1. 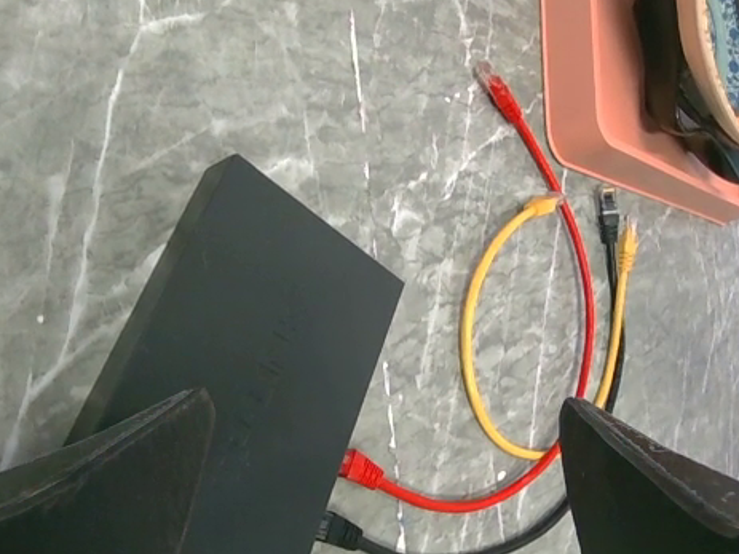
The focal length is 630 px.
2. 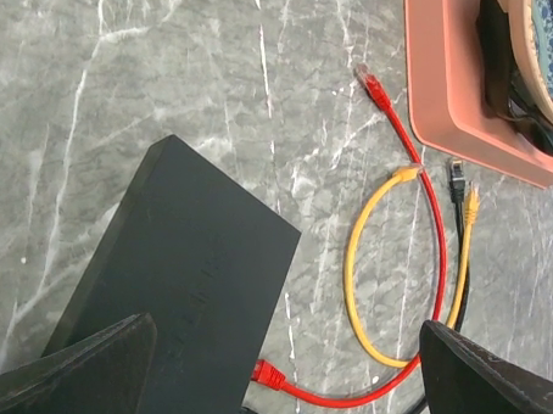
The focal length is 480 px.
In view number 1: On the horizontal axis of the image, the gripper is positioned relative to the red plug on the left.
